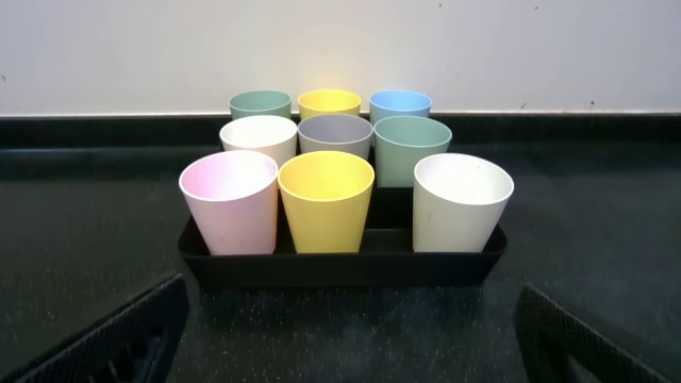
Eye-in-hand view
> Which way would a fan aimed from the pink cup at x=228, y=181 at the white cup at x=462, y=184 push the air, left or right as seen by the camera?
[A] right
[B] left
[A]
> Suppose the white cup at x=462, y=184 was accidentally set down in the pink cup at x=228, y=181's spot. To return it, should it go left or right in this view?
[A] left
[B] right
[B]
